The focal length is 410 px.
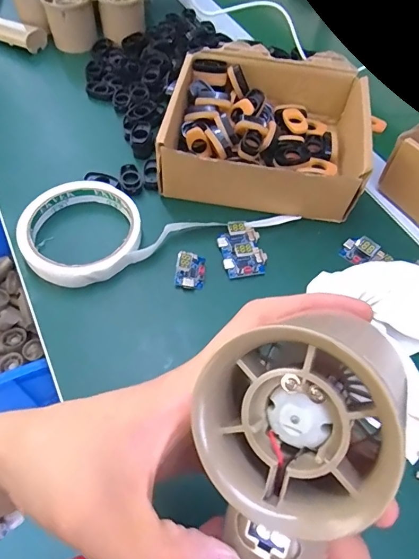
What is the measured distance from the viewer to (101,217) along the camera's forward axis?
362 mm

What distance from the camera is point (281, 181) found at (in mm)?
323

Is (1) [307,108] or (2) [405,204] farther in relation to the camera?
(1) [307,108]

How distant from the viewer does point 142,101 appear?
0.41m

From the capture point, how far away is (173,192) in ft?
1.15

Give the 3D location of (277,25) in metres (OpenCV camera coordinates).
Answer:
(0.079, -0.294, 0.479)

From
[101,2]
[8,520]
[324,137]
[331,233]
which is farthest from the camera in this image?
[101,2]

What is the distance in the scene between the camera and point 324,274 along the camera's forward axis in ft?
1.03

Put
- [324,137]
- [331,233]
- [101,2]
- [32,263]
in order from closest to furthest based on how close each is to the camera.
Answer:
[32,263], [331,233], [324,137], [101,2]

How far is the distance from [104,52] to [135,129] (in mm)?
152

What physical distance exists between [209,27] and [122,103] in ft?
0.58

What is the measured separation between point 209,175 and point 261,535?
0.25 metres

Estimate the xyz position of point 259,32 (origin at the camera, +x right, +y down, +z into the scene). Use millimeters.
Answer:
(58, -291, 486)

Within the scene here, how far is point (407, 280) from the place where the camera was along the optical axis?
0.30 metres

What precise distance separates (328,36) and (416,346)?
129.3cm

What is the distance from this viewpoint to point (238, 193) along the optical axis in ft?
1.11

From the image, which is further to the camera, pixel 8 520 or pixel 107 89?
pixel 107 89

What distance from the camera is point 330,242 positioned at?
344mm

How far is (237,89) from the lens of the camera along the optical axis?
0.40m

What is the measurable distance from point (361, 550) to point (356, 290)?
18.4 cm

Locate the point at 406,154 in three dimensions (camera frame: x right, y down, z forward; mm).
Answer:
(159, -101, 332)

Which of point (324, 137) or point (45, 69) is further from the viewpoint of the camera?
point (45, 69)
